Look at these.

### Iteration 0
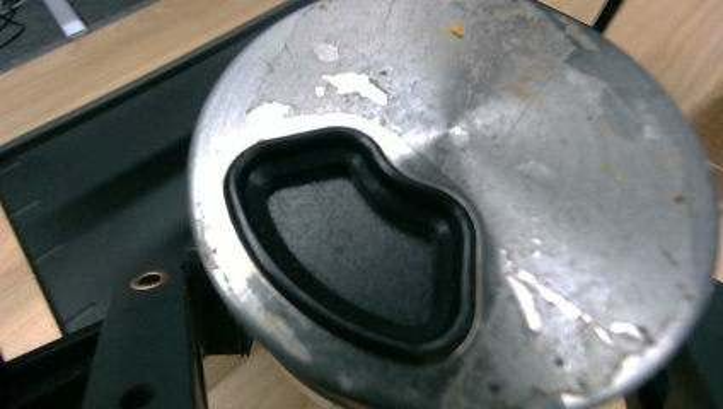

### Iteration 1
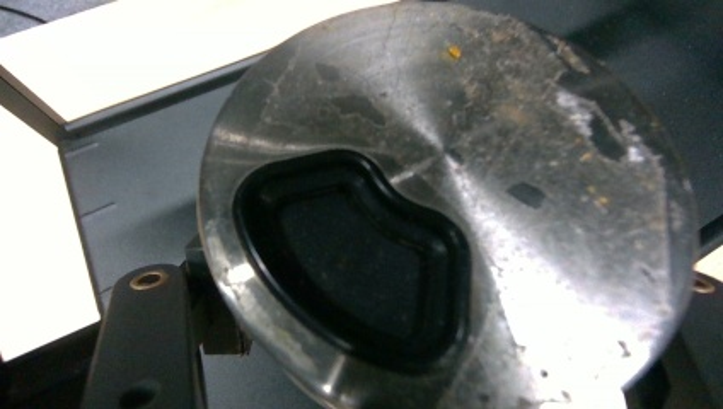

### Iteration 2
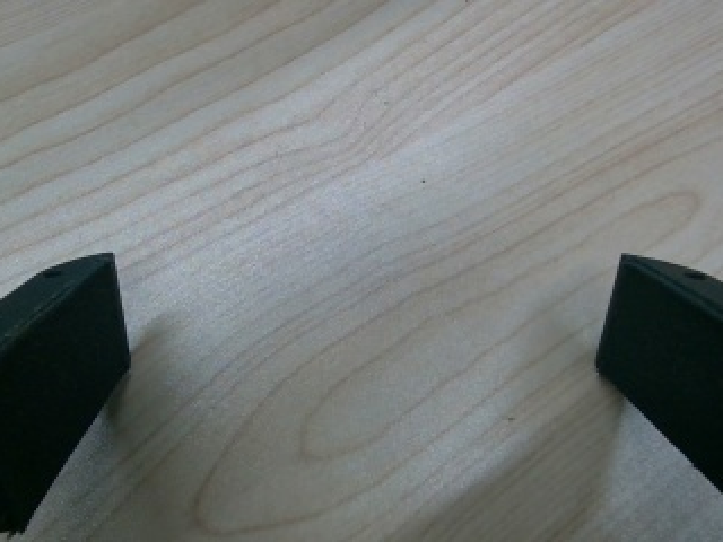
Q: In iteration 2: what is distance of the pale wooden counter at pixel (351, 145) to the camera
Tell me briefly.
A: Roughly 6.2 centimetres from the viewpoint.
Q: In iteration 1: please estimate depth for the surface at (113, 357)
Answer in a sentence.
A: I'd estimate 6.0 centimetres.
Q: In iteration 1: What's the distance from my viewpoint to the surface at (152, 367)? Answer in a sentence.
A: The depth is 5.8 centimetres.
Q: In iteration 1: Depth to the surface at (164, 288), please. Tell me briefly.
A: 7.5 centimetres, roughly.
